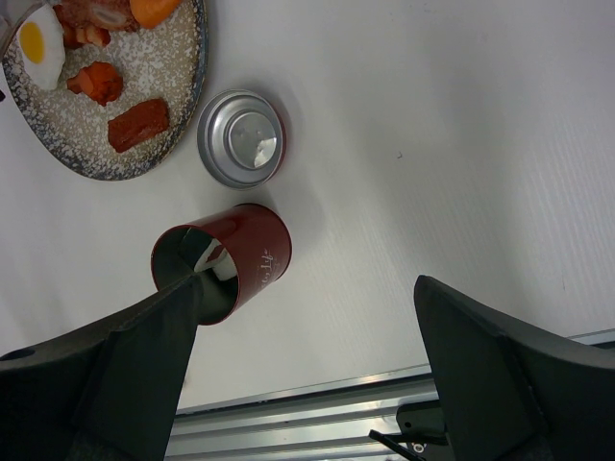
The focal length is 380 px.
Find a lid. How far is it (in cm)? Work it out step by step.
Location: (240, 138)
Opposite edges: (241, 90), (241, 188)
Span in pixels = 188 - 90 = 98 px
Actual span: about 8.7 cm
Depth = focal length * actual span / span in pixels = 380 * 8.7 / 98 = 33.7 cm
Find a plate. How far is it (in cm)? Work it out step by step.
Location: (160, 62)
Opposite edges: (106, 47), (137, 176)
Span in pixels = sqrt((137 - 106)^2 + (176 - 47)^2) = 133 px
Actual span: about 13.5 cm
Depth = focal length * actual span / span in pixels = 380 * 13.5 / 133 = 38.6 cm
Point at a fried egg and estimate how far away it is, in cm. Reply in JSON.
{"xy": [41, 33], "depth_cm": 37.8}
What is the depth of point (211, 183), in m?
0.39
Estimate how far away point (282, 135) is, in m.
0.33
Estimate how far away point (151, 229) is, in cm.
42.8
